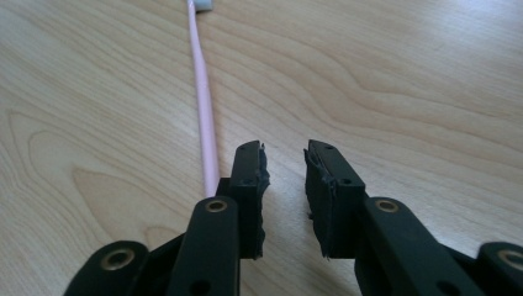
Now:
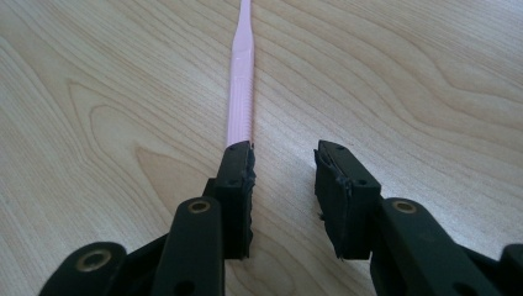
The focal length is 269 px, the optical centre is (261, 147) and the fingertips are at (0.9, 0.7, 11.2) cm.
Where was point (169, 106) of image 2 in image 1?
[108, 127]
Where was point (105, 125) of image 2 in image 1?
[43, 149]
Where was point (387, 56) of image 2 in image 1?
[307, 67]
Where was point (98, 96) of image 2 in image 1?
[38, 123]
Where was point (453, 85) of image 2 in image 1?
[364, 88]
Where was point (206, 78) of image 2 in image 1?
[144, 99]
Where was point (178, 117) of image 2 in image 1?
[116, 136]
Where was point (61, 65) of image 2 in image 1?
[3, 98]
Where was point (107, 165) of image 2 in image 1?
[42, 188]
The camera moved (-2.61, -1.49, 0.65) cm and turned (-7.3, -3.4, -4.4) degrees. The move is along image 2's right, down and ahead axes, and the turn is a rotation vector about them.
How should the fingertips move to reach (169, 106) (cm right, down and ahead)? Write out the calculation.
Same point in image 1: (108, 127)
Lens distortion: small
With the camera's turn undone = (108, 127) rotated by (7.3, 3.4, 4.4) degrees = (129, 82)
Disparity in x = 129 − 169 = -40 px
Pixels from centre = 129 − 261 = -132 px
Depth = (focal length × move right − pixels from centre × move ahead) ÷ disparity = (269 × (-2.61) − (-132) × 0.65) ÷ (-40) = (-702.09 − (-85.8)) ÷ (-40) = -616.29 ÷ (-40) = 15.4 cm
Right of the camera = (x − centre x) × depth ÷ focal length = (169 − 261) × 15.4 ÷ 269 = -5.3 cm
Down from the camera = (y − centre y) × depth ÷ focal length = (106 − 147) × 15.4 ÷ 269 = -2.3 cm
From the fingertips = (right, down, depth) − fingertips = (-5.3, -2.3, 15.4) − (0.9, 0.7, 11.2) = (-6.2, -3.0, 4.2) cm
Between the fingers? no
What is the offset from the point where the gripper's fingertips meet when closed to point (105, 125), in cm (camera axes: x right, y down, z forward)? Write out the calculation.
Same point in image 1: (43, 149)
Lens distortion: small
With the camera's turn undone = (43, 149) rotated by (7.3, 3.4, 4.4) degrees = (68, 100)
Disparity in x = 68 − 105 = -37 px
Pixels from centre = 68 − 261 = -193 px
Depth = (focal length × move right − pixels from centre × move ahead) ÷ disparity = (269 × (-2.61) − (-193) × 0.65) ÷ (-37) = (-702.09 − (-125.45)) ÷ (-37) = -576.64 ÷ (-37) = 15.6 cm
Right of the camera = (x − centre x) × depth ÷ focal length = (105 − 261) × 15.6 ÷ 269 = -9.0 cm
Down from the camera = (y − centre y) × depth ÷ focal length = (125 − 147) × 15.6 ÷ 269 = -1.3 cm
From the fingertips = (right, down, depth) − fingertips = (-9.0, -1.3, 15.6) − (0.9, 0.7, 11.2) = (-9.9, -2.0, 4.4) cm
Between the fingers? no
